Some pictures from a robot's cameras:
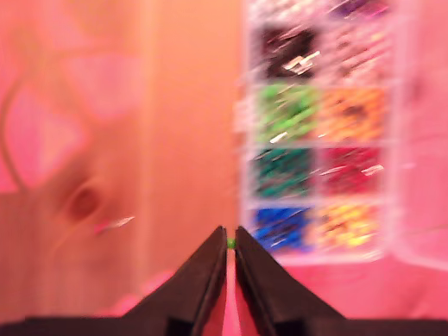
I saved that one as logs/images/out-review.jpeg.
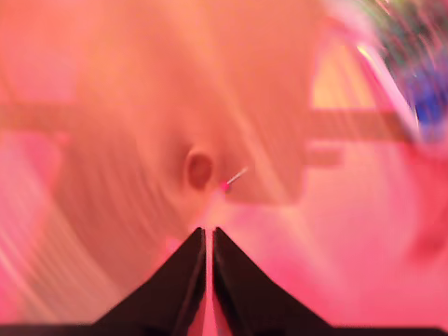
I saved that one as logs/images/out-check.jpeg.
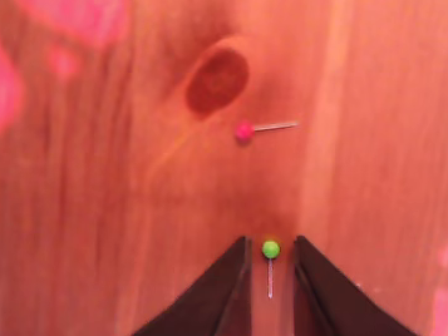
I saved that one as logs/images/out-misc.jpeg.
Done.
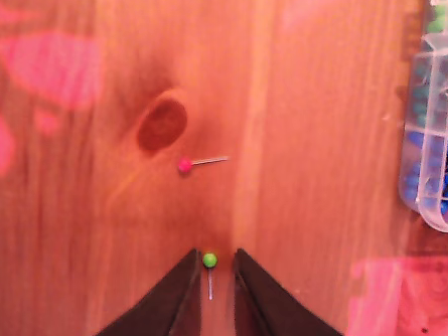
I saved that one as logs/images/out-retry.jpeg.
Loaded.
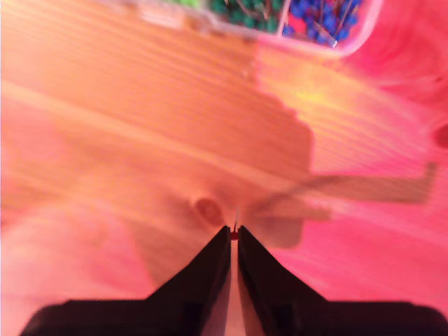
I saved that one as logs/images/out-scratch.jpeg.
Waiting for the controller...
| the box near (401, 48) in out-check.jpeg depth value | 0.150 metres. |
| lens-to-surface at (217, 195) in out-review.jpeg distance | 0.179 metres. |
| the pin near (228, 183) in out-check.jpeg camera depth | 0.180 metres. |
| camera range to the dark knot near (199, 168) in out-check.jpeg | 0.178 metres. |
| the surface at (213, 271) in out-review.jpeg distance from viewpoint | 0.099 metres. |
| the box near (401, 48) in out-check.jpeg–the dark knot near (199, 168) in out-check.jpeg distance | 0.088 metres. |
